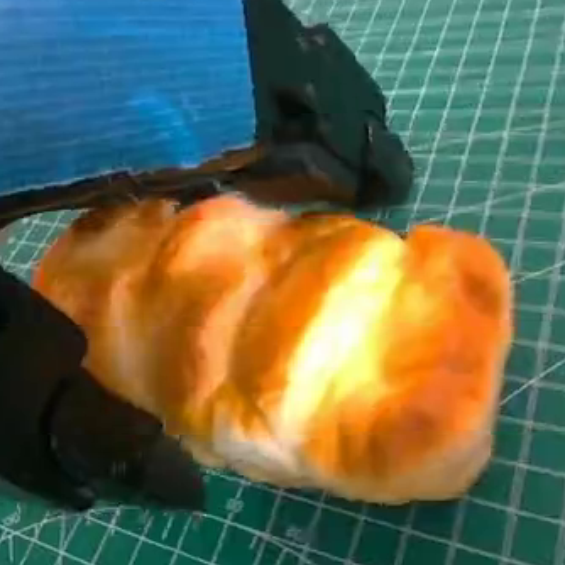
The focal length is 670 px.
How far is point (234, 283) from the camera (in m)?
0.134
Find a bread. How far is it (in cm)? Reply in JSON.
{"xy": [298, 345], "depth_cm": 12.1}
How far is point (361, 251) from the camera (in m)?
0.127
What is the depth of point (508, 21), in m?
0.215
